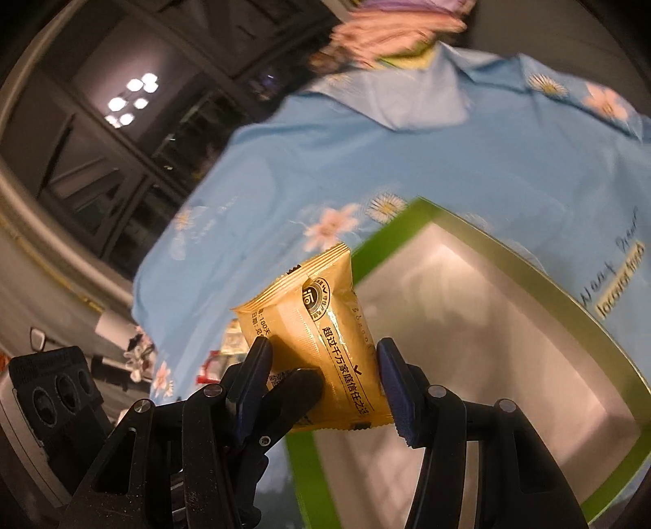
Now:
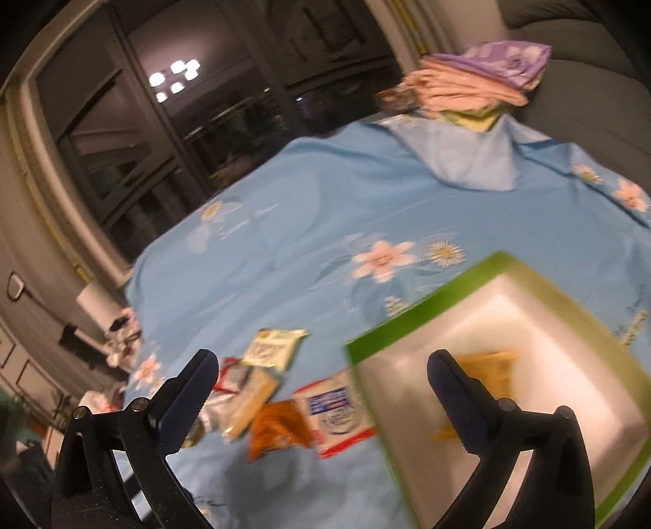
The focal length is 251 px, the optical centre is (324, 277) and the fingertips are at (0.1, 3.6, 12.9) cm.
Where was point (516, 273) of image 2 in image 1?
[445, 221]
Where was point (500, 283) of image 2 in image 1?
[434, 233]
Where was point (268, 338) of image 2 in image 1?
[236, 327]
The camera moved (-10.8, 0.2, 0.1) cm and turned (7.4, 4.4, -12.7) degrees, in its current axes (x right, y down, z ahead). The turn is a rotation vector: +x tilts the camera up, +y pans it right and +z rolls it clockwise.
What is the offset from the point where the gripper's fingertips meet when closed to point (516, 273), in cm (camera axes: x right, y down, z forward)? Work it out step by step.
In image 1: (445, 221)
Lens distortion: too large to triangulate
Depth ≈ 20.7 cm
Right of the camera ≈ 20.3 cm
Down from the camera ≈ -0.5 cm
From the fingertips = (right, down, depth) - fingertips = (20.3, -0.5, 20.7) - (0.1, 3.6, 12.9) = (20.2, -4.1, 7.8) cm
If I closed now, would that point be between the fingertips? no
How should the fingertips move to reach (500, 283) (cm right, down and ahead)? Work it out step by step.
In image 1: (434, 233)
Lens distortion: too large to triangulate
Depth ≈ 24.1 cm
Right of the camera ≈ 20.6 cm
Down from the camera ≈ 0.6 cm
From the fingertips = (right, down, depth) - fingertips = (20.6, 0.6, 24.1) - (0.1, 3.6, 12.9) = (20.5, -3.0, 11.2) cm
If I closed now, would that point be between the fingertips? no
